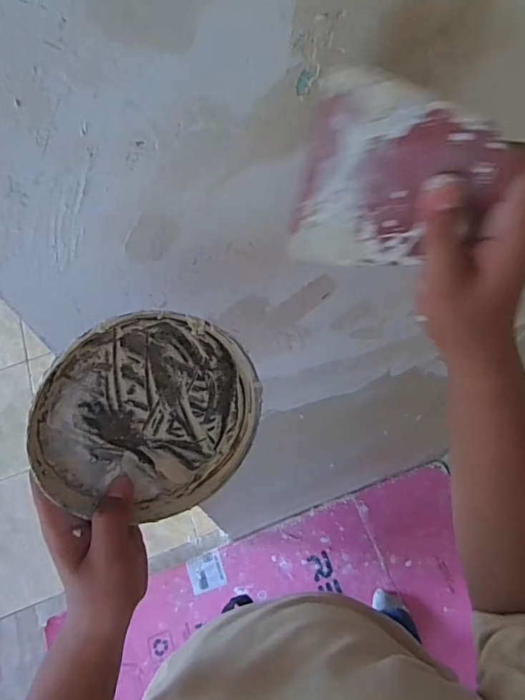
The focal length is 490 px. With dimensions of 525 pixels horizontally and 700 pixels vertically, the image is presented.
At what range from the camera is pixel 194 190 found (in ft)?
0.948

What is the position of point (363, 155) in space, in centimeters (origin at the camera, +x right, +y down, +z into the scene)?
(5.1, -9.8, 24.7)

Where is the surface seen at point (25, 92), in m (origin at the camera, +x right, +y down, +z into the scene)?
(-0.101, -0.110, 0.209)

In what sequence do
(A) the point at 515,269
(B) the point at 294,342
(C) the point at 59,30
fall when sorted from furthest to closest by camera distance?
(B) the point at 294,342 > (A) the point at 515,269 > (C) the point at 59,30

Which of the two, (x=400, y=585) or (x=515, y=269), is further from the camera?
(x=400, y=585)

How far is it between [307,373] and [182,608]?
1.065 meters

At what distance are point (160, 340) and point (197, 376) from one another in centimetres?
3.8

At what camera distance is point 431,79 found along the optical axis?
0.278 meters

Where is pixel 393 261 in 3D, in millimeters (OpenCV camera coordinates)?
(82, -55, 308)

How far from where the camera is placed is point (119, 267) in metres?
0.316

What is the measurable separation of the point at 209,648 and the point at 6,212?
1.195 ft

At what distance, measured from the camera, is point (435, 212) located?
0.258m

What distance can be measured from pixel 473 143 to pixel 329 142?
68 mm

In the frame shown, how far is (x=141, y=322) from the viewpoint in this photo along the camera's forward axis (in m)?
0.307

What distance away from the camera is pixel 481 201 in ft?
0.841

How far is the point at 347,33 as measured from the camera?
0.238 m

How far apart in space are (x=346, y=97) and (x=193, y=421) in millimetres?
225

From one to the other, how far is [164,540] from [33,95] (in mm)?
1446

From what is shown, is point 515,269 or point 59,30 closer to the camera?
point 59,30

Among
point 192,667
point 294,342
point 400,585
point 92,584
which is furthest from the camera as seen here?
point 400,585

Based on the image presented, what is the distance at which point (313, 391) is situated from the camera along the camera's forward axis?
63.0cm

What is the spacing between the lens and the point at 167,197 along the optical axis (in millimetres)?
285

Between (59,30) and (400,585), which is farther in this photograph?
(400,585)
